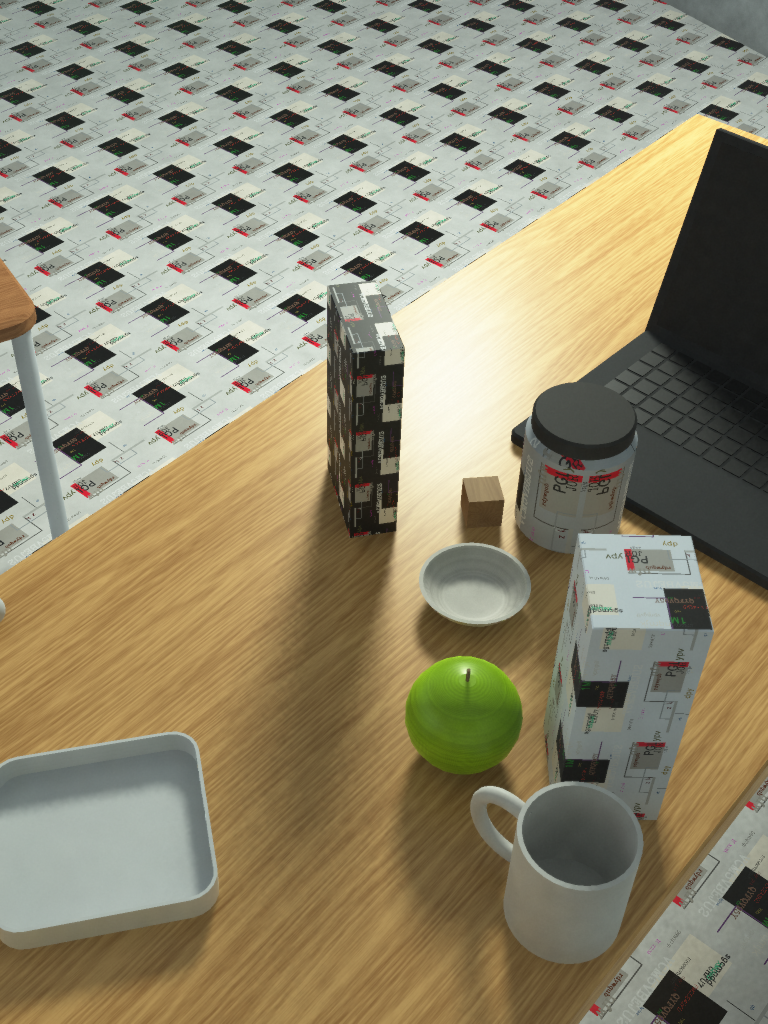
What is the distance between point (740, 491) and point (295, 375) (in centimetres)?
144.9

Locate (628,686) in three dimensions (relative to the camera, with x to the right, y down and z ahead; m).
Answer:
(0.139, 0.099, 0.738)

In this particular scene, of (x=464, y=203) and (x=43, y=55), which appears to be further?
(x=43, y=55)

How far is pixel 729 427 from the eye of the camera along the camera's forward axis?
1101 millimetres

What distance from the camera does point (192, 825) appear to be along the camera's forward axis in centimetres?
81.5

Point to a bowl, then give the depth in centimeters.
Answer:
(474, 584), 97.2 centimeters

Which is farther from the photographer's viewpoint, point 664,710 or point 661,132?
point 661,132

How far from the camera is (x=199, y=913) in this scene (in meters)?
0.772

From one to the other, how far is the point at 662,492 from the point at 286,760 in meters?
0.385

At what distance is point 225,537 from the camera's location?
39.61 inches

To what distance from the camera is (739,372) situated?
115.5cm

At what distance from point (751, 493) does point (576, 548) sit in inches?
13.20

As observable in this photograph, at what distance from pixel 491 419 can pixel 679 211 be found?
0.419 metres

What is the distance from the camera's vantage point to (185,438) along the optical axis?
2262mm

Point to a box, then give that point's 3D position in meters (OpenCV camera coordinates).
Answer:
(364, 406), at (-0.014, -0.075, 0.921)

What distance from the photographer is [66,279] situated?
102.70 inches

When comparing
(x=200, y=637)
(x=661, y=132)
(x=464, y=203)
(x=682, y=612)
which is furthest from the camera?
(x=661, y=132)

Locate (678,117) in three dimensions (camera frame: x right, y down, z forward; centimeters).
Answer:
(72.4, -97.0, 319.7)

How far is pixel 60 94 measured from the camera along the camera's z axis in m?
3.194
